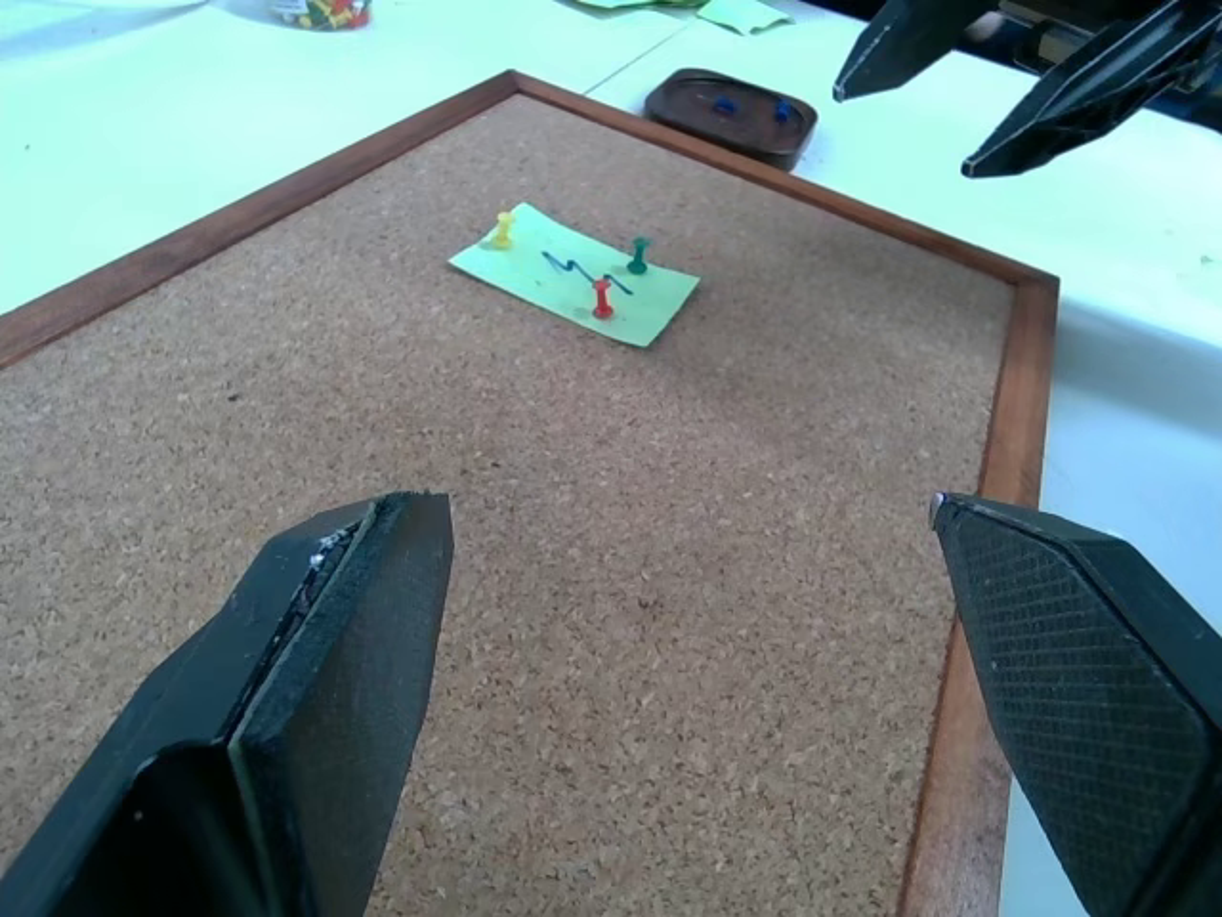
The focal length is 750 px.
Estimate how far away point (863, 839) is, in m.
0.157
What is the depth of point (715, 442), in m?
0.233
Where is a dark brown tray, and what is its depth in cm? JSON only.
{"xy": [745, 146], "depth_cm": 38.9}
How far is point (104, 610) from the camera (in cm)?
16.5
